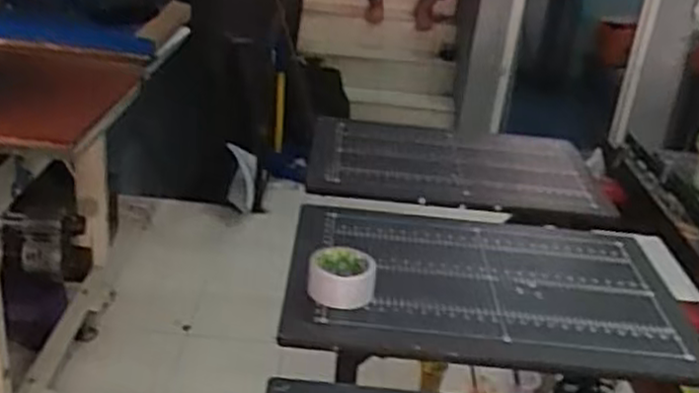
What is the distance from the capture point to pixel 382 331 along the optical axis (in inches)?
38.68

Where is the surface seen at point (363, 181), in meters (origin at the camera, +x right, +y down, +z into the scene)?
(0.027, -0.029, 1.422)

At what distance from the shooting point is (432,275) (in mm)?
1126

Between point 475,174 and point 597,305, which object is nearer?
point 597,305

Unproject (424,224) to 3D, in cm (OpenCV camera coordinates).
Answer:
(12.6, 4.7, 126.3)

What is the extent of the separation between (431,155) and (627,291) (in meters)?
0.526

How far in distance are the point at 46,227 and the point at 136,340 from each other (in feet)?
1.463

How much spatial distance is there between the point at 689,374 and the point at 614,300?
15.4 centimetres

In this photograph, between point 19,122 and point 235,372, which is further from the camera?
point 235,372

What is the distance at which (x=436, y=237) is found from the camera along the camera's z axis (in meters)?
1.219

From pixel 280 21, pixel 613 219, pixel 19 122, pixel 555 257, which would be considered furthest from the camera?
pixel 280 21

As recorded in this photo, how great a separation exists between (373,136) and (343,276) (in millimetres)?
620

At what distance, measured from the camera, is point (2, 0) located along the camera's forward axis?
164.7 centimetres

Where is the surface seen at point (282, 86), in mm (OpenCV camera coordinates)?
(-240, -396, 2694)

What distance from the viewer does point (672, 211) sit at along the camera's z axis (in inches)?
55.60

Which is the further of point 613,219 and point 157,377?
point 157,377

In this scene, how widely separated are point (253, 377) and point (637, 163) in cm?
116.1

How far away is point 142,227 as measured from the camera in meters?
2.623

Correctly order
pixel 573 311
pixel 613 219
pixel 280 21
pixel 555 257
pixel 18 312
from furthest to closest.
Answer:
pixel 280 21 > pixel 18 312 > pixel 613 219 > pixel 555 257 > pixel 573 311

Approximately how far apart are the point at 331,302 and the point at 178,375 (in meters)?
1.233

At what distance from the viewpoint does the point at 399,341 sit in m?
0.964

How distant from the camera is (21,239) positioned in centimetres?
189.1

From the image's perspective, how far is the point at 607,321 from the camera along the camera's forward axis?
1.056 m
